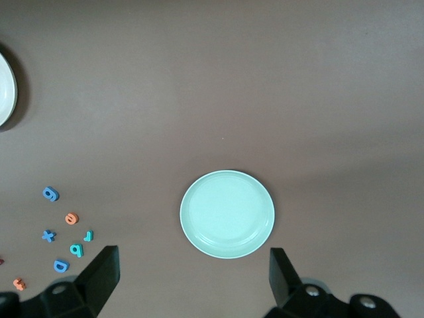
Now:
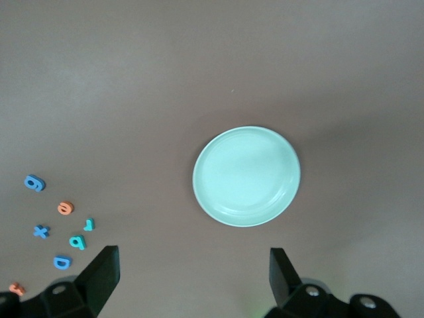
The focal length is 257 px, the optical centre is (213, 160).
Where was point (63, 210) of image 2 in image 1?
[69, 220]
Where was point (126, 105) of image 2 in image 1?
[133, 140]
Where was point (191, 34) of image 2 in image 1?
[192, 90]
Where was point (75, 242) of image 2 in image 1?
[75, 249]
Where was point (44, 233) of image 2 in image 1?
[50, 238]
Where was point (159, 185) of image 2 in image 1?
[152, 210]
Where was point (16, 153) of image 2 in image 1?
[41, 167]
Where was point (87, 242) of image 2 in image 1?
[85, 251]
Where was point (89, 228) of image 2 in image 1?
[88, 239]
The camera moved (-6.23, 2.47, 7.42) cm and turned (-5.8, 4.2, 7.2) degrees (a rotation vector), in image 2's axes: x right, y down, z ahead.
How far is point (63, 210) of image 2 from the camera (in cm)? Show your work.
Match in image 1: (69, 220)
Lens distortion: small
With the camera's turn undone = (69, 220) rotated by (5.8, -4.2, -7.2) degrees = (54, 214)
Parallax in x = 54 - 63 = -9 px, too small to triangulate
Estimated depth ≈ 49.9 cm
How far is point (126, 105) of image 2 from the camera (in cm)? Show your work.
Match in image 1: (133, 140)
Lens distortion: small
With the camera's turn undone = (133, 140) rotated by (5.8, -4.2, -7.2) degrees = (107, 125)
Parallax in y = 125 - 105 = 20 px
Pixels from centre = 125 - 160 = -35 px
Depth = (focal length × move down - pixels from centre × move ahead) / parallax = (257 × 2.47 - (-35) × 7.42) / 20 = (634.79 - (-259.7)) / 20 = 894.49 / 20 = 44.7 cm
